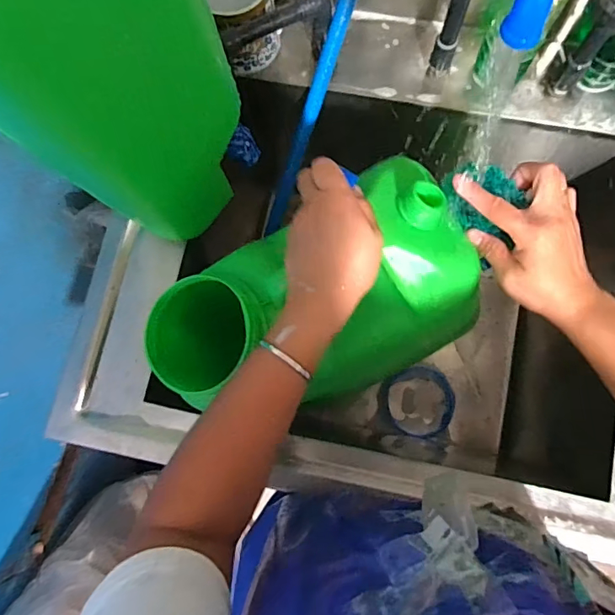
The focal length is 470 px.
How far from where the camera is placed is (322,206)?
0.382 metres

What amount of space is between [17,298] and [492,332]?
0.787 meters

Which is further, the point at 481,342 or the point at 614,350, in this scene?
the point at 481,342

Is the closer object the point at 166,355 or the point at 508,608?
the point at 508,608

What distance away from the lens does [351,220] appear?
371mm

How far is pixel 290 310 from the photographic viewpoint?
1.223ft

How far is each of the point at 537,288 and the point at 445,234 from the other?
89 millimetres

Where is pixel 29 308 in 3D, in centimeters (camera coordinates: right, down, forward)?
(-42.3, 0.1, 74.0)

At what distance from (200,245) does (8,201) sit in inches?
10.74

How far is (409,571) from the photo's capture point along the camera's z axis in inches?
10.73

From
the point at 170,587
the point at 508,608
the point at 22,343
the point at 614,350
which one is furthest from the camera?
the point at 22,343

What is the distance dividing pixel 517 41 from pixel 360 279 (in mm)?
191

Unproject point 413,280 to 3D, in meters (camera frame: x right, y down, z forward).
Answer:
(0.093, -0.024, 0.407)

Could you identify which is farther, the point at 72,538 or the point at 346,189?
the point at 72,538

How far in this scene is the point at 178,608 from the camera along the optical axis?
0.919 ft

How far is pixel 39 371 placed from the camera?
31.49 inches

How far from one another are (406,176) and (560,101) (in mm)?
294

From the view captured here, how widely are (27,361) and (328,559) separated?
0.661 meters

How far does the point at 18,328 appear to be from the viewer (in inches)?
28.94

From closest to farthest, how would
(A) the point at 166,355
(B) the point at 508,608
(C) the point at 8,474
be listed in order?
(B) the point at 508,608 < (A) the point at 166,355 < (C) the point at 8,474

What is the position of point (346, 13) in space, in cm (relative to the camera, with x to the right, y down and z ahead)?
(4.6, -33.6, 52.9)

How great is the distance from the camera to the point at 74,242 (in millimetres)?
769

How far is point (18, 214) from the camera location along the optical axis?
0.663 meters
